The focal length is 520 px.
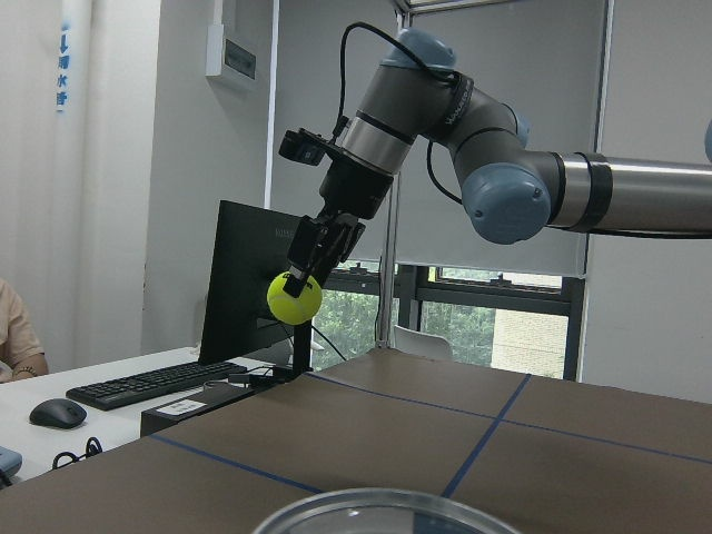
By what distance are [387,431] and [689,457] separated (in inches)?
17.92

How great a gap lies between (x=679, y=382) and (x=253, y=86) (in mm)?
2414

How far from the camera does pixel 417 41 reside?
52.8 cm

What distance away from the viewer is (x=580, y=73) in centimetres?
234.0

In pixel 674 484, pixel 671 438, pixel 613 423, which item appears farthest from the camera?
pixel 613 423

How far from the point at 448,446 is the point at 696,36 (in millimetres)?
2105

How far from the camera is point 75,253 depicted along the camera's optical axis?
7.803 ft

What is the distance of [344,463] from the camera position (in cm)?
66.7

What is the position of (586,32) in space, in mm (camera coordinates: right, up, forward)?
(1042, 1069, 2326)

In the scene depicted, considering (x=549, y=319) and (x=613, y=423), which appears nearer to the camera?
(x=613, y=423)

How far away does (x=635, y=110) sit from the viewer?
2113 mm

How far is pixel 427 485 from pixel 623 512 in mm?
223

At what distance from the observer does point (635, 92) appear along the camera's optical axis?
211.1 centimetres

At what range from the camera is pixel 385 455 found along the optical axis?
70.1 centimetres

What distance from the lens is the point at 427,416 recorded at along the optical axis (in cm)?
87.6

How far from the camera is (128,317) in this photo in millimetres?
2269

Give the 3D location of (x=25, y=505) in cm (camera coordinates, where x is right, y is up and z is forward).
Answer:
(-32.9, -23.5, 50.9)

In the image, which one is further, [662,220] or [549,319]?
[549,319]

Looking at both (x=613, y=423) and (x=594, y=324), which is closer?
(x=613, y=423)

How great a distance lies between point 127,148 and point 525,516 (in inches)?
87.67

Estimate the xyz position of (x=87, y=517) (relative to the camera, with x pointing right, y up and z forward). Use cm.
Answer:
(-26.0, -24.0, 49.6)

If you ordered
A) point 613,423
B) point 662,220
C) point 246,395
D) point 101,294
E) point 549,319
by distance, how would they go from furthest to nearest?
point 549,319 → point 101,294 → point 246,395 → point 613,423 → point 662,220

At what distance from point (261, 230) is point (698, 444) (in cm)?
88.5
